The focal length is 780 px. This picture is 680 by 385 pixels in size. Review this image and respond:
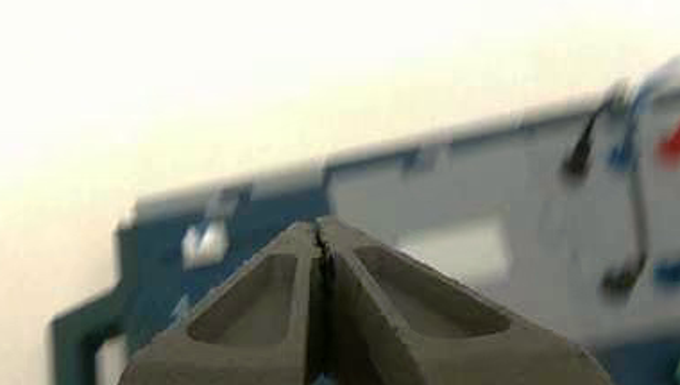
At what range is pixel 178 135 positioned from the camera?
1.609 ft

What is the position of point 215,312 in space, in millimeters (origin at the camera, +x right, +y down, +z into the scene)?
(-16, 15, 97)

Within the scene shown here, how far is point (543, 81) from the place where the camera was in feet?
1.571

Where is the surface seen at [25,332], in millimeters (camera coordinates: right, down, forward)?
(-189, 84, 459)

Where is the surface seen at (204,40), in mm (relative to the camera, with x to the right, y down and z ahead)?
(-92, -103, 511)

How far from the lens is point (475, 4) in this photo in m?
0.500

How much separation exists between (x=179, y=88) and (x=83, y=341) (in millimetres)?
170

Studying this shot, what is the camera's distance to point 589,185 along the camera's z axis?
0.368m

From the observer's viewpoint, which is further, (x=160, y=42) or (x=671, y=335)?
(x=160, y=42)

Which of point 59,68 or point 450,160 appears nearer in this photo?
point 450,160

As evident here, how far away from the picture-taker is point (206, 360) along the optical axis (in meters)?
0.084

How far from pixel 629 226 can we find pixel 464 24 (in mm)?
189

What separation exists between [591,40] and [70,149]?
1.104 feet

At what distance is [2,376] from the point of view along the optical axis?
45.2cm

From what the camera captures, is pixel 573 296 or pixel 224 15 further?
pixel 224 15

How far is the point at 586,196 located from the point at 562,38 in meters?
0.156

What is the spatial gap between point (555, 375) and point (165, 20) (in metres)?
0.480

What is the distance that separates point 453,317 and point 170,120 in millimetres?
421

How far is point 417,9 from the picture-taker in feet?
1.649

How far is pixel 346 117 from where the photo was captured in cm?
48.4

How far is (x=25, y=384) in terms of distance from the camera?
1.474ft
